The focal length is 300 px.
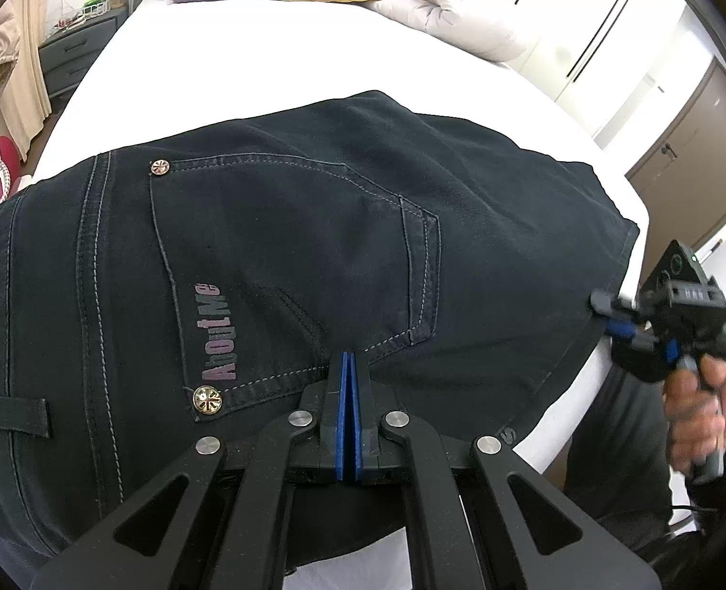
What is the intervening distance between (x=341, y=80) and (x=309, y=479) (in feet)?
1.403

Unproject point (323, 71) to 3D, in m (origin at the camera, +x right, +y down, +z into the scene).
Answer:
(-0.051, -0.317, 0.330)

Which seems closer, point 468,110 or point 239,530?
point 239,530

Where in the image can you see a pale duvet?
(451, 20)

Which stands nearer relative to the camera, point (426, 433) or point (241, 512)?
point (241, 512)

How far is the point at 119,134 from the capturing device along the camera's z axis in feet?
0.565

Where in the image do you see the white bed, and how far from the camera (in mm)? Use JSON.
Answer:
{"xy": [269, 63], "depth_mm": 302}

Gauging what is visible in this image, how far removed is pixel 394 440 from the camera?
7.6 centimetres

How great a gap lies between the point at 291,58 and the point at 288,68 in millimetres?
56

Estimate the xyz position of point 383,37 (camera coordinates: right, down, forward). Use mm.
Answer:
(68, -695, 574)

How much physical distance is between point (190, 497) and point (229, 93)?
34.5cm

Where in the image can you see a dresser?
(72, 58)

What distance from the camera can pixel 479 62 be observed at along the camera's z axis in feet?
2.517

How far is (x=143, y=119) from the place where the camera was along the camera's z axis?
189 mm

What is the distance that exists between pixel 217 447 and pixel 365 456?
0.131 ft

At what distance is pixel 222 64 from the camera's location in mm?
273

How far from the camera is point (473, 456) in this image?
6.7 centimetres

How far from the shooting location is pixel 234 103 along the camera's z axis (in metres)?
0.233

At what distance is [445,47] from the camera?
722mm
